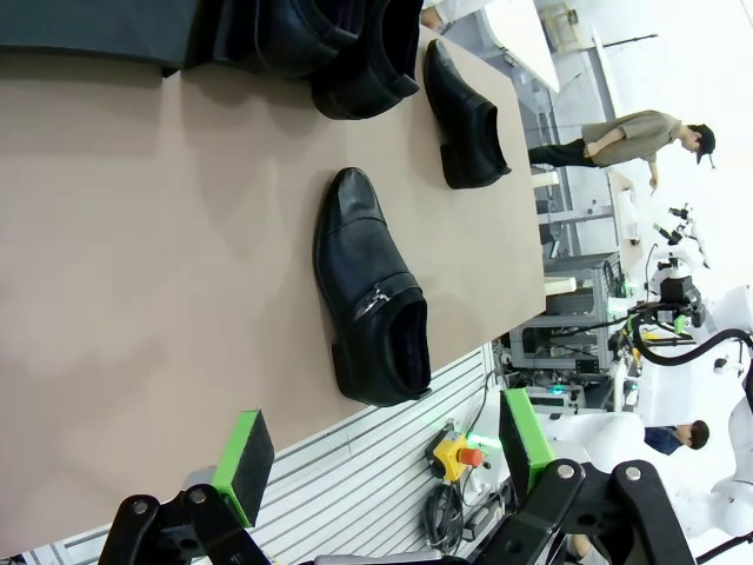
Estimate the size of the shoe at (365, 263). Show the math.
True size ~ 26.8 cm
Opposite edges: (346, 170), (394, 404)
Size in the image = sqrt((394 - 346)**2 + (404 - 170)**2) = 239 px
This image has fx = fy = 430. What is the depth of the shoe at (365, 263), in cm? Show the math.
Distance = focal length * true size / size in the image = 430 * 26.8 / 239 = 48.2 cm
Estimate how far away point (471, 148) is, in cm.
64.1
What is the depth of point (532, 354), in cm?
282.8
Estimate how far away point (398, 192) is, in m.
0.592
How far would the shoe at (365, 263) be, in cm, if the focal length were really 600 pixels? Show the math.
Distance = focal length * true size / size in the image = 600 * 26.8 / 239 = 67.3 cm
